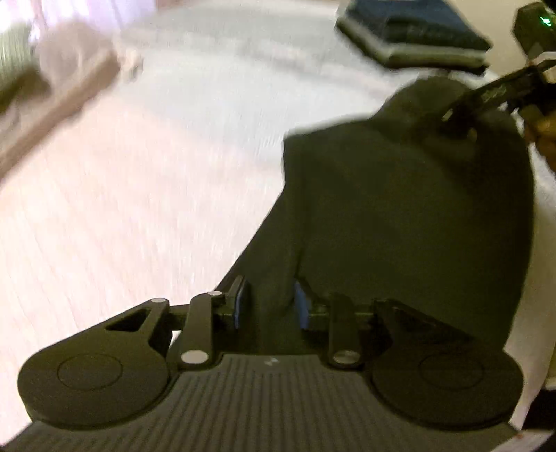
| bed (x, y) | column 173, row 173 |
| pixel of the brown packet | not in frame |
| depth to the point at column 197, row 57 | 435 millimeters |
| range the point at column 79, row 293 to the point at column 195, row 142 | 205 millimeters |
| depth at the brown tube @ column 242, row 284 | not in view |
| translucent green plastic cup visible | 0 |
